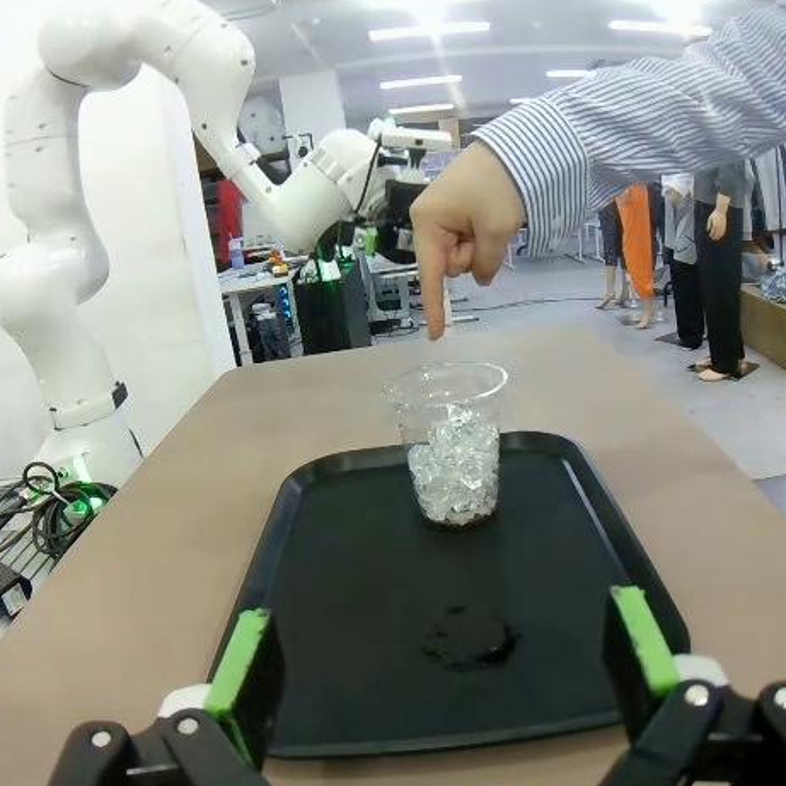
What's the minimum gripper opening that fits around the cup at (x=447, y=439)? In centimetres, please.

7

